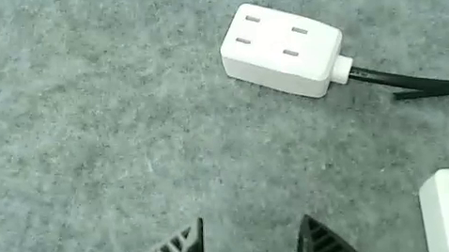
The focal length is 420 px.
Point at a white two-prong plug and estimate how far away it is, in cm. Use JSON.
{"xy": [286, 53], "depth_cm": 18.1}
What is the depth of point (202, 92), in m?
0.198
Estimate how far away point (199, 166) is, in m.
0.183
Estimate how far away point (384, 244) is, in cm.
16.8
